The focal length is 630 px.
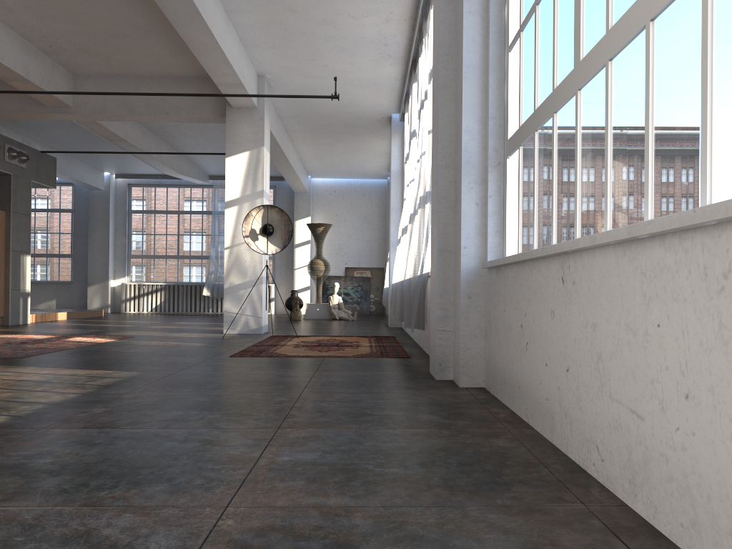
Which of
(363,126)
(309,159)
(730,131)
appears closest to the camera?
(730,131)

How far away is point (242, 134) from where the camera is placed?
31.8ft

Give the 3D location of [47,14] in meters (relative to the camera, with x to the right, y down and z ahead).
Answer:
(-4.17, -3.30, 7.64)

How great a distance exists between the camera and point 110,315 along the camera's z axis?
1607cm

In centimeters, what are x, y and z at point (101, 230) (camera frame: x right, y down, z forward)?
(-831, -165, 1803)

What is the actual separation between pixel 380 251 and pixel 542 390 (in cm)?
1585

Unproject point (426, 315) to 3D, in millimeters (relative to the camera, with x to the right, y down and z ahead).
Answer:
(368, 299, 6953)

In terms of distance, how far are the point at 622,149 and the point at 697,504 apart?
130 cm

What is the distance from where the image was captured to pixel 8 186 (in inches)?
447

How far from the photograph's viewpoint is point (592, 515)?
1873 mm

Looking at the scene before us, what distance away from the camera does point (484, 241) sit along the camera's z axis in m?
4.42

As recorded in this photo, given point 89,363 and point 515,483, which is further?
point 89,363

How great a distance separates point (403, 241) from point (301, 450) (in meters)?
6.56

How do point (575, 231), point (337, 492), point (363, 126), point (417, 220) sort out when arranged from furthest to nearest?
1. point (363, 126)
2. point (417, 220)
3. point (575, 231)
4. point (337, 492)

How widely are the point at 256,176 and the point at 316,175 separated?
8464 millimetres

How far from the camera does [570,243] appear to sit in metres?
2.44

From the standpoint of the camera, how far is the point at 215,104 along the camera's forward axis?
32.3ft

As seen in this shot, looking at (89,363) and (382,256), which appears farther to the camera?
(382,256)

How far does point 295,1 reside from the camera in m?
7.24

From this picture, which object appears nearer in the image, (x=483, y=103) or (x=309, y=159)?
(x=483, y=103)

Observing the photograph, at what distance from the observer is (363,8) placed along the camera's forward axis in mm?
7405

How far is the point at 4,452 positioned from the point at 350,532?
165cm

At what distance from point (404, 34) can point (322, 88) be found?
2538 millimetres
